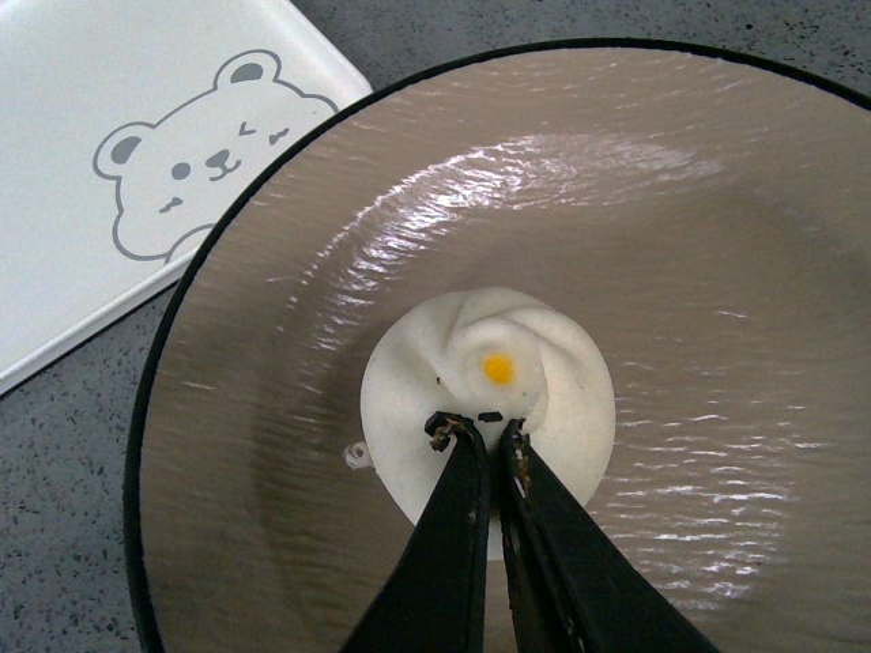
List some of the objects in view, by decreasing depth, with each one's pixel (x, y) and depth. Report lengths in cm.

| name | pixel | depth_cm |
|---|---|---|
| white bear tray | [129, 129] | 27.1 |
| brown glass plate | [704, 215] | 16.0 |

